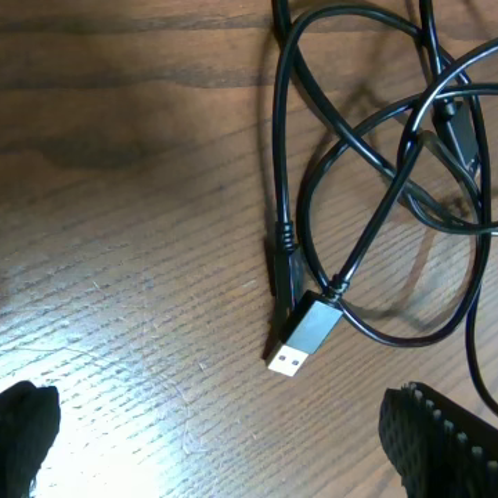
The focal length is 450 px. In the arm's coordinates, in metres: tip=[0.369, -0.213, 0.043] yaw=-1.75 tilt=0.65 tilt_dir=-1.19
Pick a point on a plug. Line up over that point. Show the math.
Plug: at (317, 316)
Spot straight below the gripper: (127, 338)
Offset right in the picture: about 0.068 m
Offset up in the picture: about 0.001 m
Picture right, in the arm's axes = (cos(yaw), sin(yaw)) = (cos(-1.75), sin(-1.75)) = (-0.178, -0.984)
Picture up, in the arm's axes = (-sin(yaw), cos(yaw)) = (0.984, -0.178)
Move = offset right * picture right + offset up * picture up = 0.068 * (-0.178, -0.984) + 0.001 * (0.984, -0.178) = (-0.011, -0.067) m
New position = tip + move = (0.369, -0.213) + (-0.011, -0.067) = (0.358, -0.280) m
Length of the move = sqrt((-0.011)^2 + (-0.067)^2) = 0.068 m
Lined up before the move (within 0.02 m)? 0.068 >= 0.02, so no
